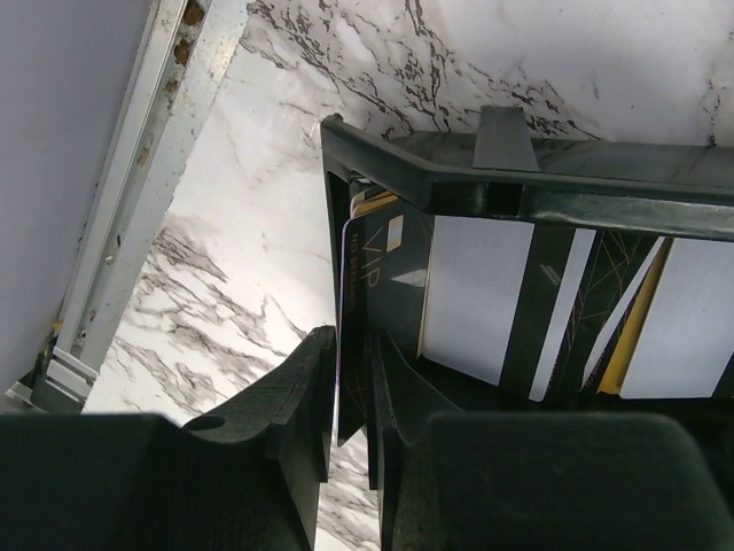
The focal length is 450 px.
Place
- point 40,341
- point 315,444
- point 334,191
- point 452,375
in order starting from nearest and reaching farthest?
point 315,444 < point 334,191 < point 452,375 < point 40,341

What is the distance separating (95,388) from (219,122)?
0.735ft

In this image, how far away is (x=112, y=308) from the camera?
0.942ft

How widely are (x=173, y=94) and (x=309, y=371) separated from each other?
6.50 inches

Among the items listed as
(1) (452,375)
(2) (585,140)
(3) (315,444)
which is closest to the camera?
(3) (315,444)

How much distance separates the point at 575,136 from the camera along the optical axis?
0.510ft

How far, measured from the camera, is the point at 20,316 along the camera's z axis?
279mm

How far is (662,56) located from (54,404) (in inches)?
17.69

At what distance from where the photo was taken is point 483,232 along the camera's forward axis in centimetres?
15.8

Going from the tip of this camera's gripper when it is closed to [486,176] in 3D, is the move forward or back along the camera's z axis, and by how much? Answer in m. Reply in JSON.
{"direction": "back", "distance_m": 0.059}

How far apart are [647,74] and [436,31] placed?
0.069 m

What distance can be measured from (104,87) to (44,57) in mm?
38

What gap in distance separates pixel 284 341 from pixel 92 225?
0.136 meters

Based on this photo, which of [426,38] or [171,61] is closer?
[426,38]

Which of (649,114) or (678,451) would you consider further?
(649,114)

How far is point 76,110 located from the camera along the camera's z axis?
0.197m

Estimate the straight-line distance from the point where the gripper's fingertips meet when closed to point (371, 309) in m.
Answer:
0.012

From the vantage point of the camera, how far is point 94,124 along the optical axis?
21.3cm

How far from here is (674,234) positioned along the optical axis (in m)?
0.086

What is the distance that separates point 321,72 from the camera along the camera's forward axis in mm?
164

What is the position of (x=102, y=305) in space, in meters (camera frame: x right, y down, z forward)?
(-0.174, 0.016, 0.289)

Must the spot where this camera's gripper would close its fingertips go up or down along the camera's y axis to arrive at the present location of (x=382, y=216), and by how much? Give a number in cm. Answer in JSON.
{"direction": "up", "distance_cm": 3.8}

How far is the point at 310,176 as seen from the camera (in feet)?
0.611

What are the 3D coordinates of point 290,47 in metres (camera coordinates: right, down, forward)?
(-0.029, -0.084, 0.161)

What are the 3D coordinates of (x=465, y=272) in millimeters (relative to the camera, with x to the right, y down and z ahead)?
(34, -3, 165)

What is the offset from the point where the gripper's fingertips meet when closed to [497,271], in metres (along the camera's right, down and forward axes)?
(0.052, -0.022, 0.012)

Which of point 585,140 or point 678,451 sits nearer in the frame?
point 678,451
